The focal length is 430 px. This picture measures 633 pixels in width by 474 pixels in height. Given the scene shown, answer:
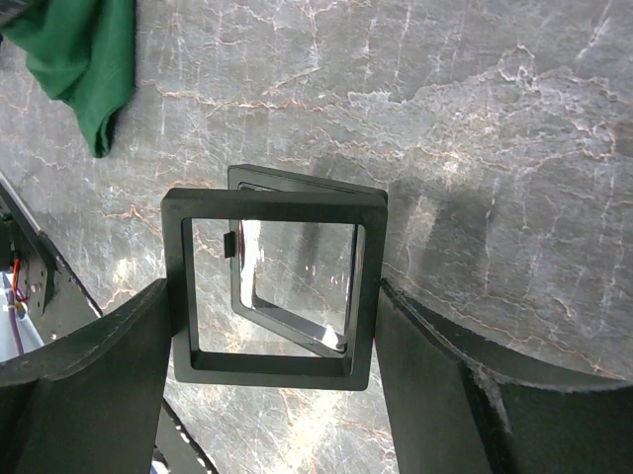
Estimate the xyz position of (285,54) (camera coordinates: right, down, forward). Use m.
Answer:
(-0.015, -0.087, 0.204)

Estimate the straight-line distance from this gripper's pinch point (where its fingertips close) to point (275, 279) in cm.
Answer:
6.3

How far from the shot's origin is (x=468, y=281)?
0.537 ft

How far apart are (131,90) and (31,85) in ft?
0.65

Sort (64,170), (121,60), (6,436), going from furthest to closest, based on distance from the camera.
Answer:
(64,170) > (121,60) > (6,436)

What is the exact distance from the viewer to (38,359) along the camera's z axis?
7.5 centimetres

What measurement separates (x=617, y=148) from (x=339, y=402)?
150 millimetres

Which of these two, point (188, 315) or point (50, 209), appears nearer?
point (188, 315)

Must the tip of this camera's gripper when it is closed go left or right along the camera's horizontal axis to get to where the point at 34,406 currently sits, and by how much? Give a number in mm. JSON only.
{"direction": "left", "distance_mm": 24}

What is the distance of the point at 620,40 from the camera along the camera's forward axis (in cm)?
13.0

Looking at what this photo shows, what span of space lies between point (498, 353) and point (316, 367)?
78 mm

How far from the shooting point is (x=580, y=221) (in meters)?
0.14

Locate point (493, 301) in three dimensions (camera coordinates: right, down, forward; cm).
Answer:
(6.3, 2.3, 15.9)

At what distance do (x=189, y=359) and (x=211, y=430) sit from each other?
0.16 meters

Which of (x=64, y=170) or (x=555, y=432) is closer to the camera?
(x=555, y=432)

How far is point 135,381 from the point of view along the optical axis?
0.311ft

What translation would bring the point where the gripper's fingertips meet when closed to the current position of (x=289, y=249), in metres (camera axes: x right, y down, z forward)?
(0.001, -0.011, 0.063)

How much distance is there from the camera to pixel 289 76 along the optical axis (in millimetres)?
203

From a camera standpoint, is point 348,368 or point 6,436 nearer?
point 6,436

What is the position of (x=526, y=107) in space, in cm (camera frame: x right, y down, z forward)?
(6.8, -4.3, 14.6)

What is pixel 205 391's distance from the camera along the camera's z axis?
0.896 ft

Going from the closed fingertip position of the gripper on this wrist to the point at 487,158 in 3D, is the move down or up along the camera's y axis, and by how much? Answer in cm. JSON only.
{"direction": "up", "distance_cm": 4.5}

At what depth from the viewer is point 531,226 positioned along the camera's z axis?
0.15 meters

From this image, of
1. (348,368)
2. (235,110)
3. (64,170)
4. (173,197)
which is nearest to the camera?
(173,197)

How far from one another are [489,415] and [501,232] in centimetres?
10.1

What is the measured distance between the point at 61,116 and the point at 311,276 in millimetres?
306

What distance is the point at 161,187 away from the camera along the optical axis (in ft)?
0.92
